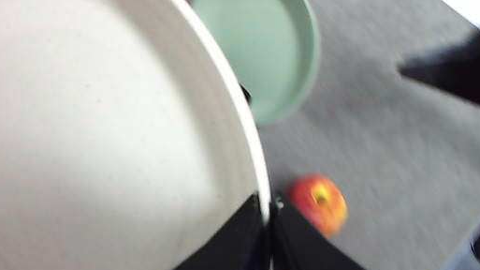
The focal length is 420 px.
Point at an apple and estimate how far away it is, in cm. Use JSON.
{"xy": [314, 194], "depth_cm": 47.1}
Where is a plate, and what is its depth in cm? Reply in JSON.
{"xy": [256, 13], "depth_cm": 53.6}
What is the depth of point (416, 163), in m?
0.621
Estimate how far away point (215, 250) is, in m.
0.092
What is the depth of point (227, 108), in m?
0.132
